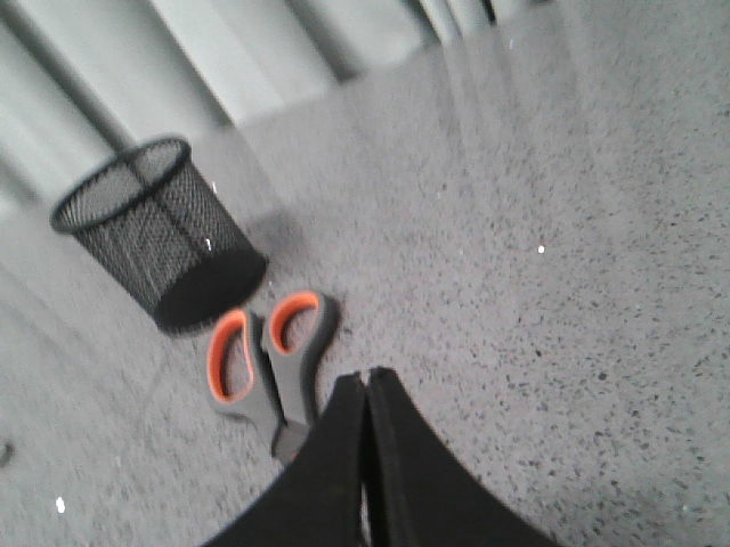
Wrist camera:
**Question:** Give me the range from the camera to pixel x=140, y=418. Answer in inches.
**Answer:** 12.1 inches

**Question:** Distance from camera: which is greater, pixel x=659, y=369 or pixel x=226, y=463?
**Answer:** Pixel x=226, y=463

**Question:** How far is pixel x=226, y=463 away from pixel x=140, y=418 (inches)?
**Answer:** 3.0 inches

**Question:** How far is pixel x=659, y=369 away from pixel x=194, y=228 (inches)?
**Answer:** 9.5 inches

